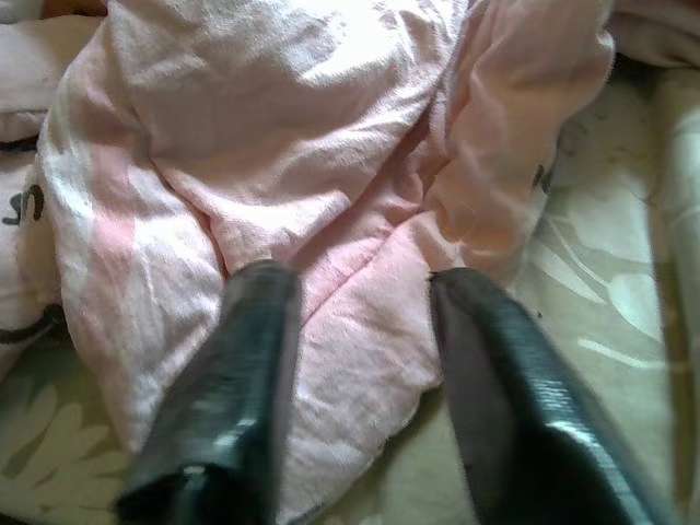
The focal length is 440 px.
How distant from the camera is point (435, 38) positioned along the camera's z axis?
17.9cm

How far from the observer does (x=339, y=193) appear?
0.16 m

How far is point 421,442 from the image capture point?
15.8 cm

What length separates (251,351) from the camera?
0.209 ft

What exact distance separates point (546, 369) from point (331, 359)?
0.09 m

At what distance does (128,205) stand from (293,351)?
82 millimetres

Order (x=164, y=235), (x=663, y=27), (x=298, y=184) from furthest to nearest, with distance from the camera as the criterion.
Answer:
(x=663, y=27), (x=298, y=184), (x=164, y=235)

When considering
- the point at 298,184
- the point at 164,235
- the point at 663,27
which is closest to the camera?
the point at 164,235

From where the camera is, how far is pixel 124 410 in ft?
0.40

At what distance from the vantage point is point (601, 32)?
145mm

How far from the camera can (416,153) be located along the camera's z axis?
0.18 m

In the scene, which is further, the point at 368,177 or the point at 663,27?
the point at 663,27

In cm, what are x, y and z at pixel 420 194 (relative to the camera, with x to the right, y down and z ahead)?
(3.0, -2.5, 17.4)

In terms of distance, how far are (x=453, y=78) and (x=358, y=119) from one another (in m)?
0.04

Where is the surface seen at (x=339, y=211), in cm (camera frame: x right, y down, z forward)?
(-0.2, -1.7, 16.1)

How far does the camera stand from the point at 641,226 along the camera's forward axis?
193 mm

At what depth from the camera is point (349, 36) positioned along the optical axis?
0.528ft

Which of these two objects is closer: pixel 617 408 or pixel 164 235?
pixel 164 235

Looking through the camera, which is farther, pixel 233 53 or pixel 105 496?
pixel 105 496

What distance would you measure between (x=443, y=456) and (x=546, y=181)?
0.11 meters

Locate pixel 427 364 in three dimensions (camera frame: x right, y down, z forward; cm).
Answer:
(2.9, 3.8, 15.3)

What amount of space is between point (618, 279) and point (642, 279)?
0.42 inches

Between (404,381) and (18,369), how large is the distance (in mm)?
138
